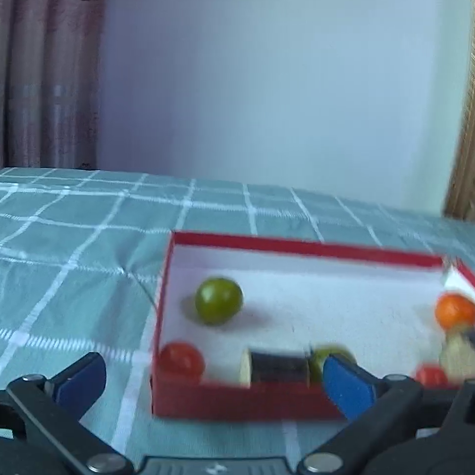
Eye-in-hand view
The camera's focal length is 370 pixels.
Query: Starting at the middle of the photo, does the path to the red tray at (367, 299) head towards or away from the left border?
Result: away from
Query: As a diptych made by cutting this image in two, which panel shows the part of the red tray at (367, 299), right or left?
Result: right
